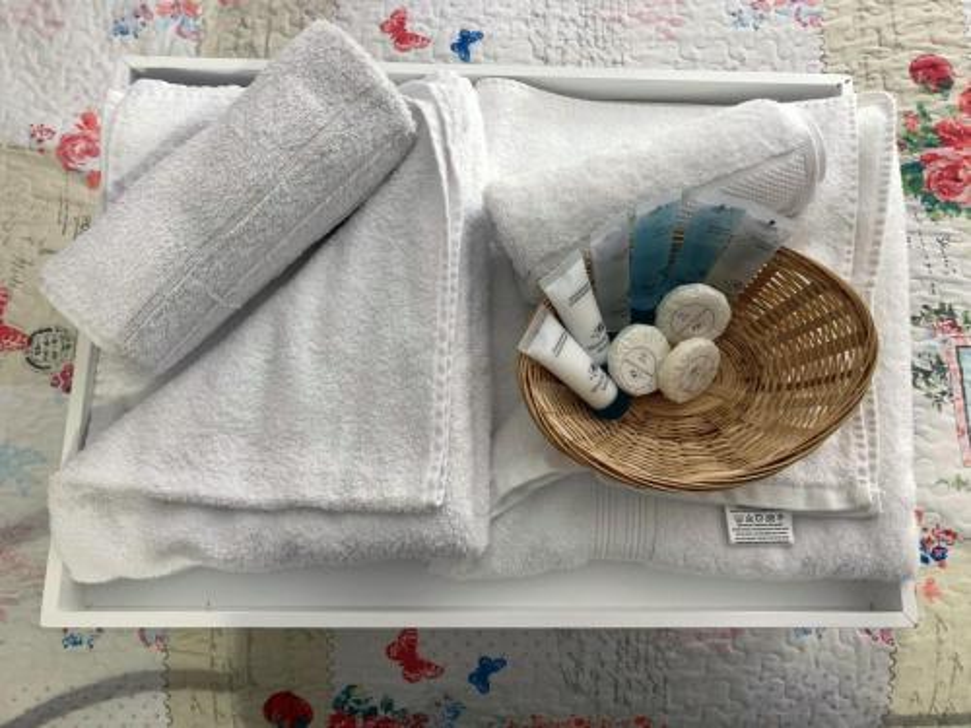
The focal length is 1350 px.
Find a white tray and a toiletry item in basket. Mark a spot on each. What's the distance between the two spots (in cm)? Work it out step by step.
White tray: pixel (437, 593), depth ≈ 85.9 cm
Toiletry item in basket: pixel (651, 253), depth ≈ 84.8 cm
Difference across the image ≈ 25.5 cm
Depth difference = 85.9 − 84.8 = 1.1 cm
Straight-line distance = √(difference across the image² + depth difference²) = √(25.5² + 1.1²) = 25.5 cm
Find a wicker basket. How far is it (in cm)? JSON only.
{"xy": [748, 397], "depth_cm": 86.5}
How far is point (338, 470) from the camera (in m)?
0.809
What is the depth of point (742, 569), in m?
0.845
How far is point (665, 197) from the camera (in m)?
0.826
